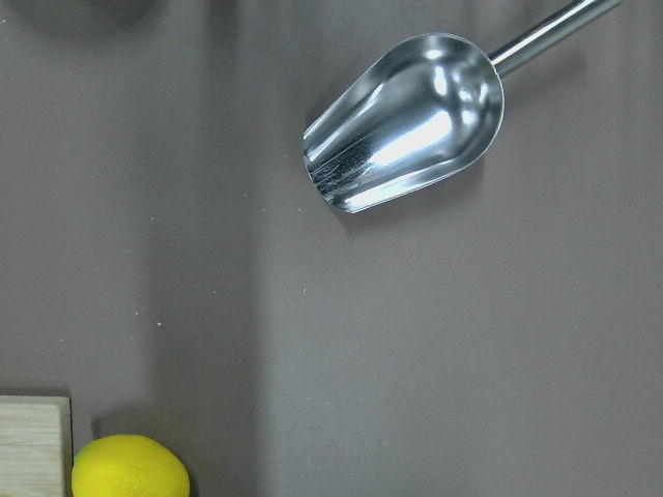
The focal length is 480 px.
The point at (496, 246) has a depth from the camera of 37.7 centimetres.
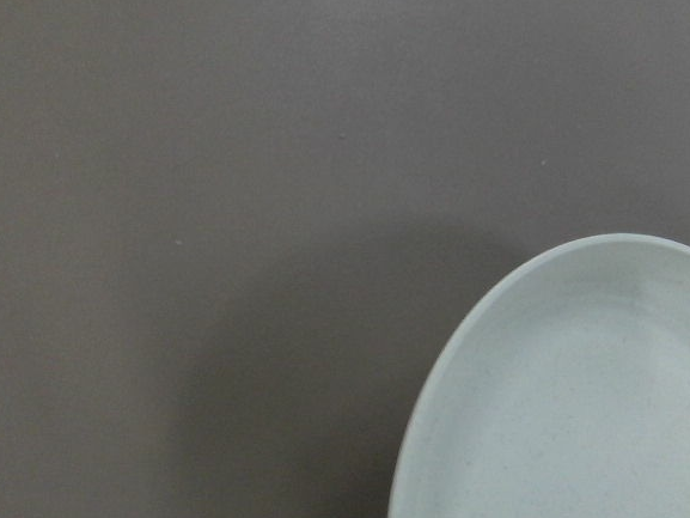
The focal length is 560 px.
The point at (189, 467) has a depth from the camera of 18.0 centimetres.
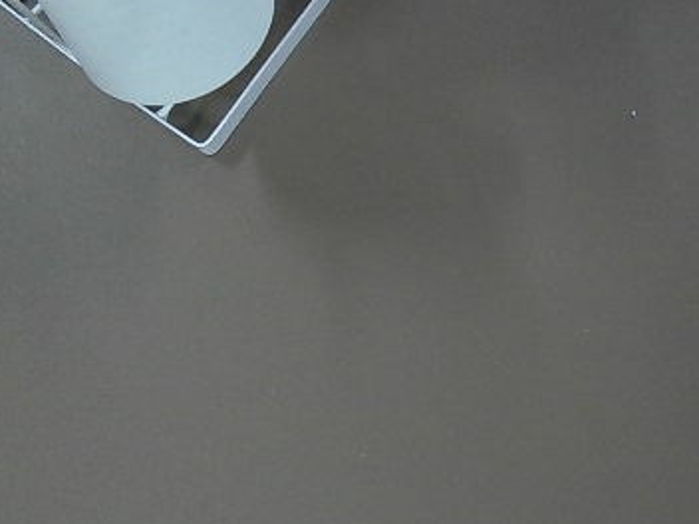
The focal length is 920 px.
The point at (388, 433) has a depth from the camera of 38.9 centimetres.
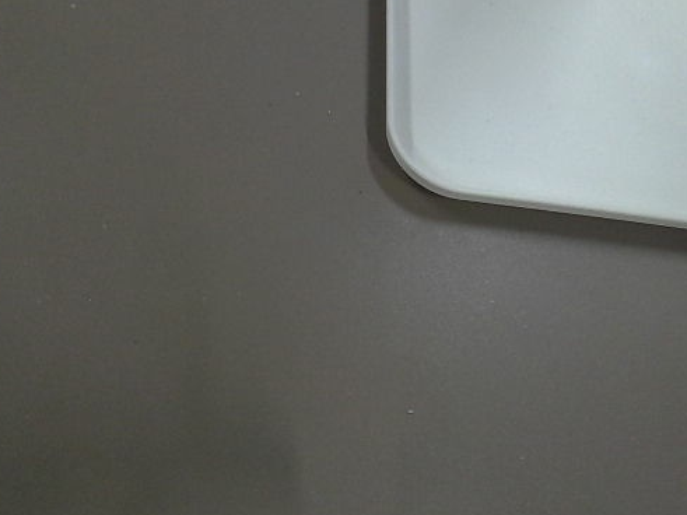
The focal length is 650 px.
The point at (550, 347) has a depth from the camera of 28.4 centimetres.
